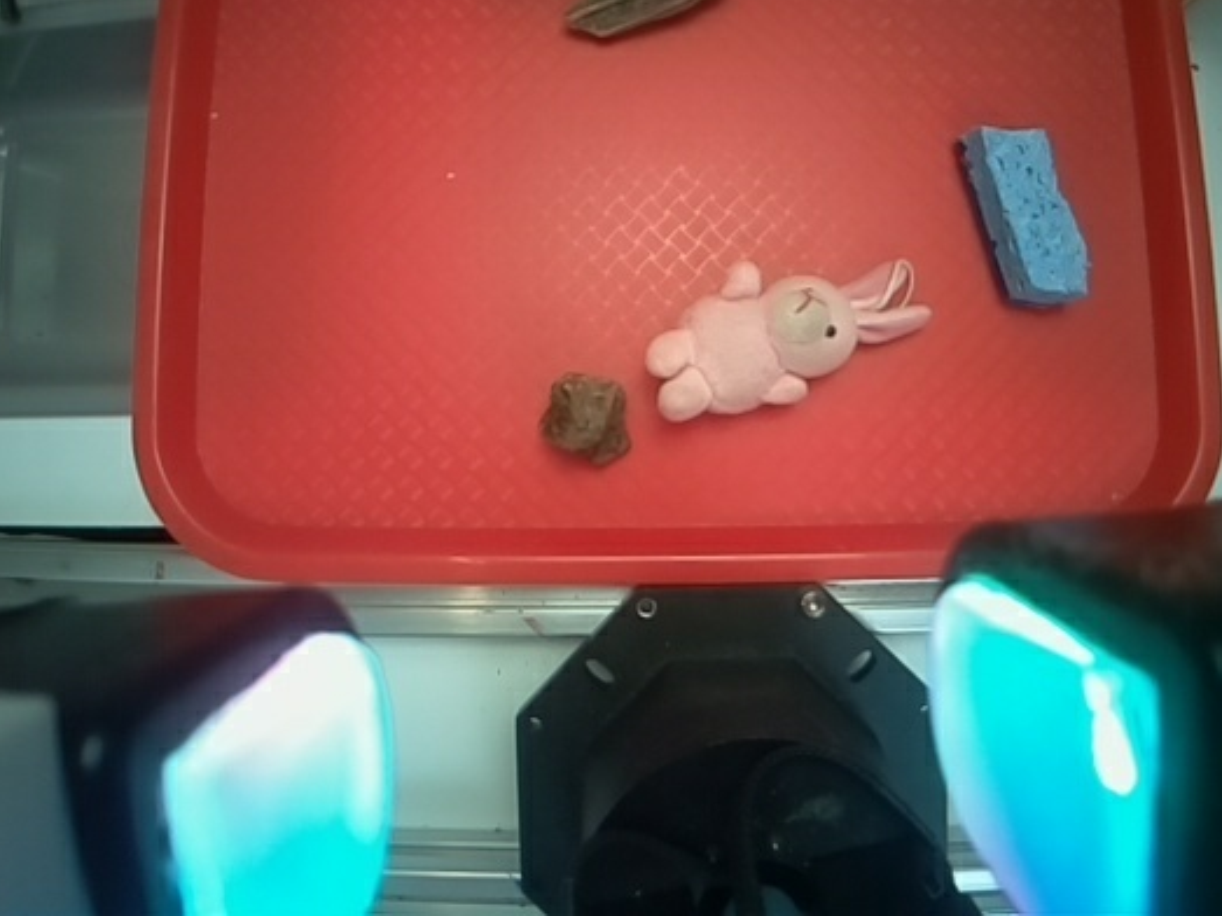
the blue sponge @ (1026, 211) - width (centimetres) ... 3.1
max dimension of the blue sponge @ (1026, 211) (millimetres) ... 68
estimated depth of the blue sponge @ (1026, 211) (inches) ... 10.9
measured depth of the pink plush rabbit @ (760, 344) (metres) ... 0.268
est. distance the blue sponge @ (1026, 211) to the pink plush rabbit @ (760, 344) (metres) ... 0.111
